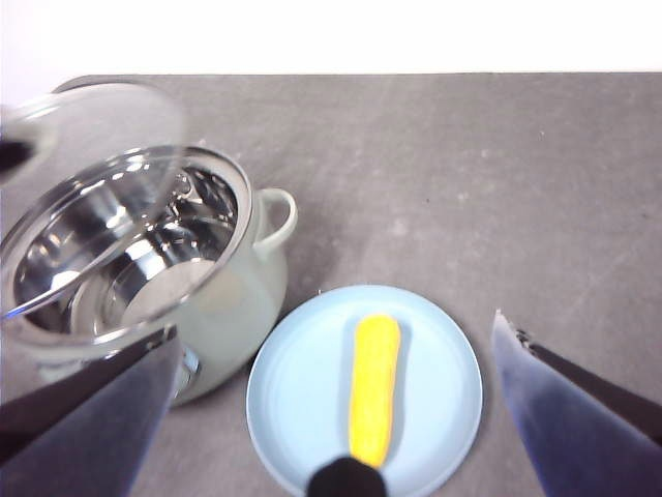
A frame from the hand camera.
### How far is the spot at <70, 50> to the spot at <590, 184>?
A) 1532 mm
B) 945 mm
B

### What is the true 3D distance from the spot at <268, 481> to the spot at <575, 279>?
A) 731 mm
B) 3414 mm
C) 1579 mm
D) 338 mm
D

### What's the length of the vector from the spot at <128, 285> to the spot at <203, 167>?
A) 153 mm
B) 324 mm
A

